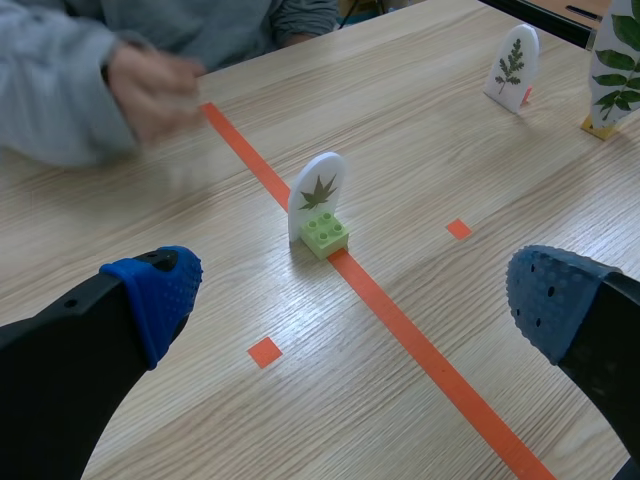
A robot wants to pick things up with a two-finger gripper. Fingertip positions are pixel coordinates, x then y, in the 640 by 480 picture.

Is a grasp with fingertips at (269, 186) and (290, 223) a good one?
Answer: No

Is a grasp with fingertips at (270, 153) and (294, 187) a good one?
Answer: No

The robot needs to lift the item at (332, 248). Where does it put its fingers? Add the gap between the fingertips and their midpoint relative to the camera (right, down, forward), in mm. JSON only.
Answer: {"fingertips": [[281, 187], [346, 220]], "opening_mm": 64, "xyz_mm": [-8, -37, 320]}

